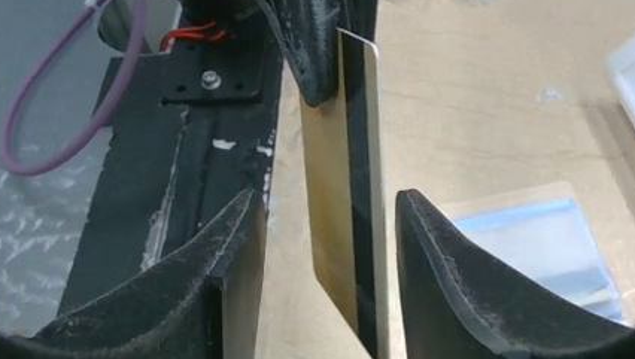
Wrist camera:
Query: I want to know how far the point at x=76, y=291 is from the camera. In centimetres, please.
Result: 36.9
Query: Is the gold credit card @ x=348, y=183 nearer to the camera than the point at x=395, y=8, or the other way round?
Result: gold credit card @ x=348, y=183
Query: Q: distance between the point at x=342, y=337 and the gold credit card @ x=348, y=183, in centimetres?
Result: 20.2
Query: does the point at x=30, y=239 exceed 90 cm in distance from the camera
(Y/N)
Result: N
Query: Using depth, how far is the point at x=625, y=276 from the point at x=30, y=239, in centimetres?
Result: 33.9
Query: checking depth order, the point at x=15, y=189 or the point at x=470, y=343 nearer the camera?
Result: point at x=470, y=343
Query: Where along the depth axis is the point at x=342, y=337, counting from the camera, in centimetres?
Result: 34.4
